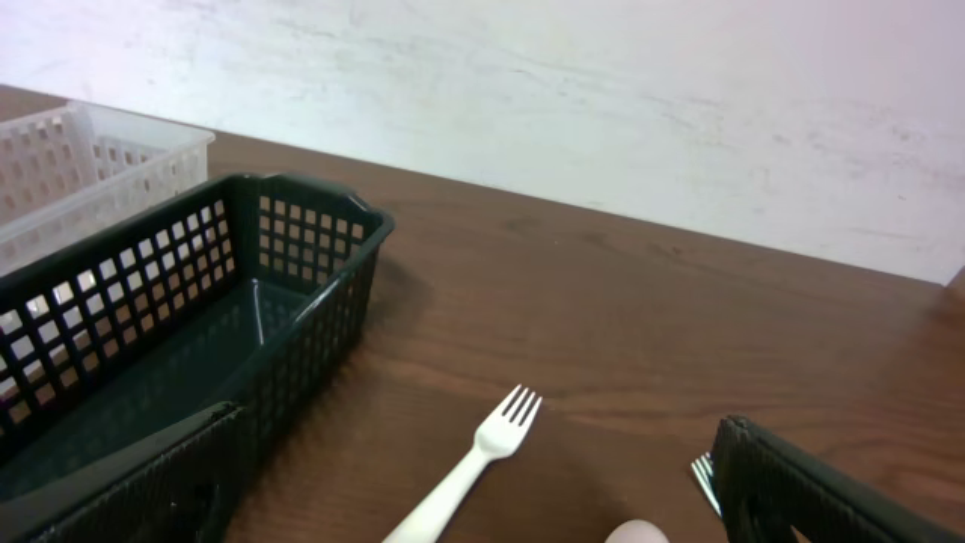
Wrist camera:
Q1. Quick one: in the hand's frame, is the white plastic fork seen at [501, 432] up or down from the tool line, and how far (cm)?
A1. down: 14.2 centimetres

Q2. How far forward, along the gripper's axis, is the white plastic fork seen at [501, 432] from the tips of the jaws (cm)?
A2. 15.8 centimetres

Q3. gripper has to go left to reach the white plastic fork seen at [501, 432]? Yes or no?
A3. no

